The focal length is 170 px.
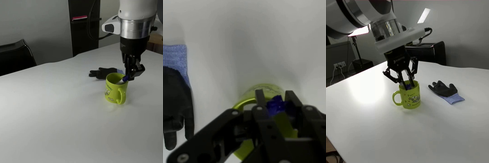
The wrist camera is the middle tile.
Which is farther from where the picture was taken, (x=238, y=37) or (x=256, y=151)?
(x=238, y=37)

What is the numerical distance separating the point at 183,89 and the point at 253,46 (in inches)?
5.50

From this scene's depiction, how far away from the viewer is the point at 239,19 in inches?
10.80

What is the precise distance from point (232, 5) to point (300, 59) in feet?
0.452

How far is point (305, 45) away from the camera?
0.262 metres

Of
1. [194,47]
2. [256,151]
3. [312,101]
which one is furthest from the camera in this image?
[194,47]

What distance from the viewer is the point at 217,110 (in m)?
0.305

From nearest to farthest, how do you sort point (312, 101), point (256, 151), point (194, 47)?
point (256, 151), point (312, 101), point (194, 47)

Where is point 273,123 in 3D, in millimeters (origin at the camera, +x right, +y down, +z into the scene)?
(18, 25, 102)

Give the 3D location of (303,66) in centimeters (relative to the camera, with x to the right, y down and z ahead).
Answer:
(9.3, -2.3, 26.7)

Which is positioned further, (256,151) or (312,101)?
(312,101)

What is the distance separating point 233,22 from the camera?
0.907ft

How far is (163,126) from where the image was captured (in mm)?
304

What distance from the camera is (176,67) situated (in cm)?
29.7

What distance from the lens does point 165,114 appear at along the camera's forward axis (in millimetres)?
305

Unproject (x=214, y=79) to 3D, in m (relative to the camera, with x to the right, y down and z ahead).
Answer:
(-0.052, -0.003, 0.297)

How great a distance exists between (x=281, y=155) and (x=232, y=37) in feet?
0.767

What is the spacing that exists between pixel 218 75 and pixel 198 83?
0.131ft

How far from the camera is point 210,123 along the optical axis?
10.8 cm

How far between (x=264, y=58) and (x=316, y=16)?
0.098 meters

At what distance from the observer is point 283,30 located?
0.265m

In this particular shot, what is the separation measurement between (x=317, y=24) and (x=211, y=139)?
236mm
